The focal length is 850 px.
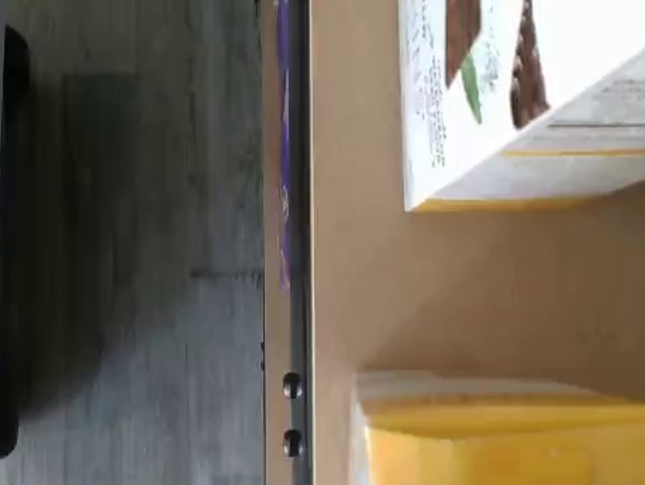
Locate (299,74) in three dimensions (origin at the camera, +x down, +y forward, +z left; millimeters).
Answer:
(-61, 308, 8)

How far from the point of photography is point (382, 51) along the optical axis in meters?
0.276

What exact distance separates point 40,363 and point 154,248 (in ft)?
0.605

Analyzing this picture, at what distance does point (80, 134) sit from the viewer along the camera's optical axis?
101.4 centimetres

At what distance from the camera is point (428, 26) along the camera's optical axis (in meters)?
0.222

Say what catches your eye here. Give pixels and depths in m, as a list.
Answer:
- tan board [426,284]: 0.269 m
- taller carton [537,27]: 0.142 m

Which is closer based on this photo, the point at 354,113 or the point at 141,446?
the point at 354,113

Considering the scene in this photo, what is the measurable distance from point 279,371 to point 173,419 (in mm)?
154

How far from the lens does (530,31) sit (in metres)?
0.145

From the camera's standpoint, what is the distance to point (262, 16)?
1.000 m

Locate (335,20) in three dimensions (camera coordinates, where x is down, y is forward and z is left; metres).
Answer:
(-0.072, 0.276, -0.004)

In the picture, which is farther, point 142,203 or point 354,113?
point 142,203

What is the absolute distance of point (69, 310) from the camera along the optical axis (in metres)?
0.990

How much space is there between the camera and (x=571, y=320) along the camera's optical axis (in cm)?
27.1

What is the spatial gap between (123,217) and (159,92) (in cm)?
16.0

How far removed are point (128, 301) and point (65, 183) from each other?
16.0 centimetres

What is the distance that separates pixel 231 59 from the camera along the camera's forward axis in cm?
104.3

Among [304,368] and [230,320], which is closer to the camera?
[304,368]
